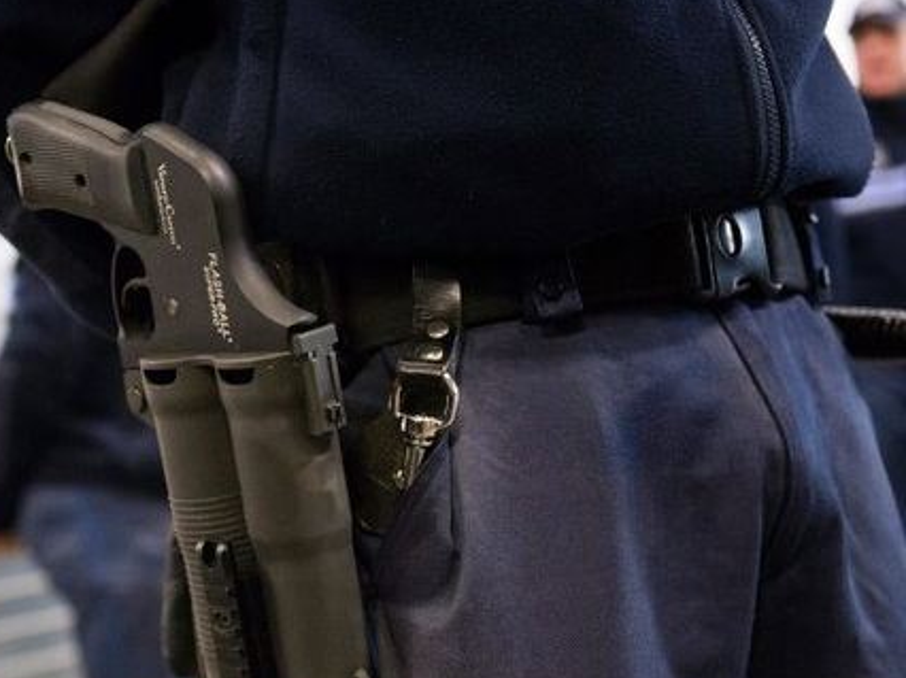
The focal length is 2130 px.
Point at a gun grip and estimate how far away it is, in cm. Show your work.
Pixel: (79, 166)
Edge pixels: (7, 120), (154, 217)
Size in pixels = √((154 − 7)² + (217 − 120)²) = 176 px
Physical size ≈ 9.5 cm
Depth = focal length × physical size ÷ size in pixels = 2130 × 9.5 ÷ 176 = 115.0 cm
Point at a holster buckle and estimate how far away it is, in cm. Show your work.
Pixel: (420, 413)
Edge pixels: (407, 487), (430, 366)
Size in pixels = √((430 − 407)² + (487 − 366)²) = 123 px
Physical size ≈ 6.3 cm
Depth = focal length × physical size ÷ size in pixels = 2130 × 6.3 ÷ 123 = 109.1 cm
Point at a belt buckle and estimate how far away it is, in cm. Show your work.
Pixel: (734, 256)
Edge pixels: (732, 213), (736, 294)
Size in pixels = √((736 − 732)² + (294 − 213)²) = 81 px
Physical size ≈ 4.3 cm
Depth = focal length × physical size ÷ size in pixels = 2130 × 4.3 ÷ 81 = 113.1 cm
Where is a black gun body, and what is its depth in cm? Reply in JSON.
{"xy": [226, 428], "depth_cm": 112.6}
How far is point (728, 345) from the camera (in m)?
1.108
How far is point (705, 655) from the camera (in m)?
1.092
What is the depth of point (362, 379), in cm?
111.8
